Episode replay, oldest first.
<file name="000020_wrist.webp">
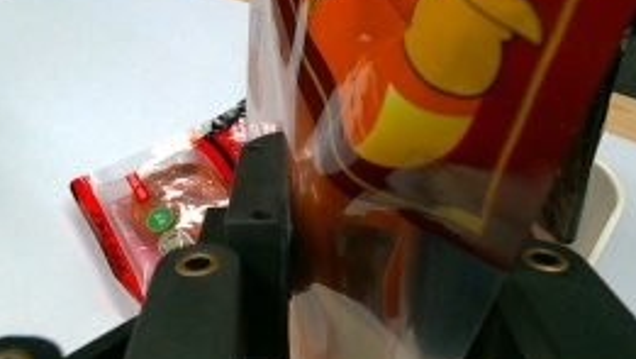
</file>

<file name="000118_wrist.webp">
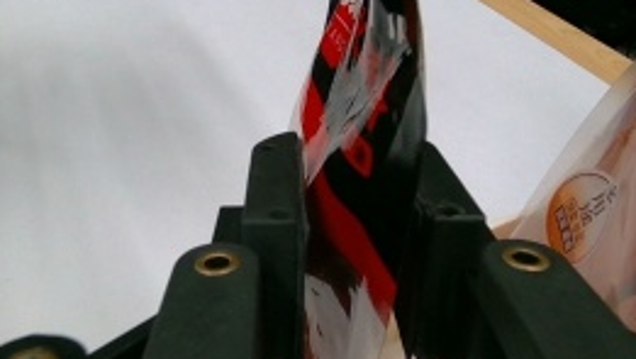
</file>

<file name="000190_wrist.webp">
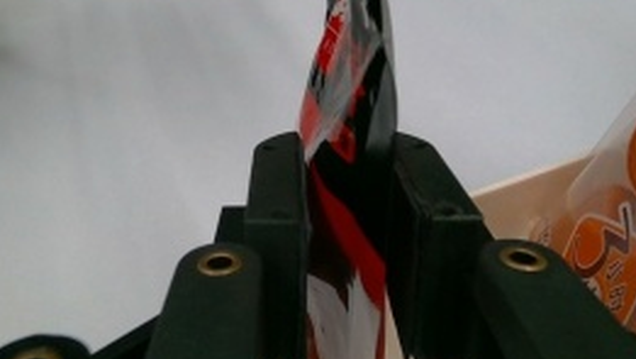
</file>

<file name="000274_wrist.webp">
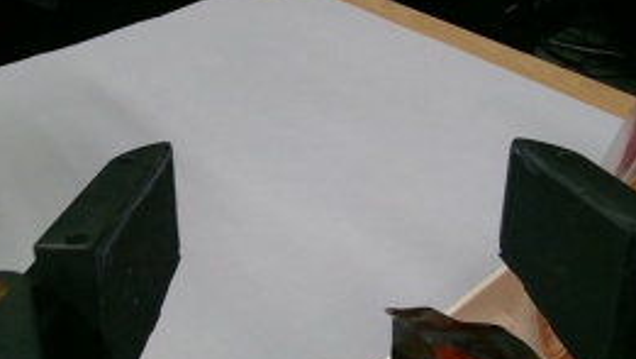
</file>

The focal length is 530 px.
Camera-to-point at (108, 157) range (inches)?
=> 16.1 inches
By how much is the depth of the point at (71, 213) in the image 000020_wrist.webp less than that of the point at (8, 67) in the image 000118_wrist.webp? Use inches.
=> 3.9 inches
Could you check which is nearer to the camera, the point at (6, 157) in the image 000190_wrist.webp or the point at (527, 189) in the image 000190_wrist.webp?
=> the point at (527, 189) in the image 000190_wrist.webp
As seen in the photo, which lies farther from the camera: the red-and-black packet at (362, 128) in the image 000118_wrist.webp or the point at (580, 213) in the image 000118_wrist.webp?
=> the point at (580, 213) in the image 000118_wrist.webp
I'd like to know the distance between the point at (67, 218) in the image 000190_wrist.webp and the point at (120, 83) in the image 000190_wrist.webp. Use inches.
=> 4.4 inches
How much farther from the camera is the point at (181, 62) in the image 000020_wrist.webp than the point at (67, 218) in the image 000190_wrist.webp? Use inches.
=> 6.5 inches
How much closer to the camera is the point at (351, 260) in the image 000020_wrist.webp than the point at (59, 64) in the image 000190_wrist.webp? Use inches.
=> 12.3 inches
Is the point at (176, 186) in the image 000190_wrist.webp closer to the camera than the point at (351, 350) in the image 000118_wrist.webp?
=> no
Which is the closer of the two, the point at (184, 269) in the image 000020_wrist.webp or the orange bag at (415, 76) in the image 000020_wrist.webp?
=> the orange bag at (415, 76) in the image 000020_wrist.webp
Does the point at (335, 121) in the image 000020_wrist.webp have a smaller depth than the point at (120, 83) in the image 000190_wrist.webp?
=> yes
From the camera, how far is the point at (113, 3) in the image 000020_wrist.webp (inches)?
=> 21.3 inches
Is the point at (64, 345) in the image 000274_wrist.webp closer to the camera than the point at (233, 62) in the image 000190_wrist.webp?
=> yes
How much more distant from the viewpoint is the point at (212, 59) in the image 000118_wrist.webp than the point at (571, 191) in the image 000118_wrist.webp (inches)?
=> 10.2 inches
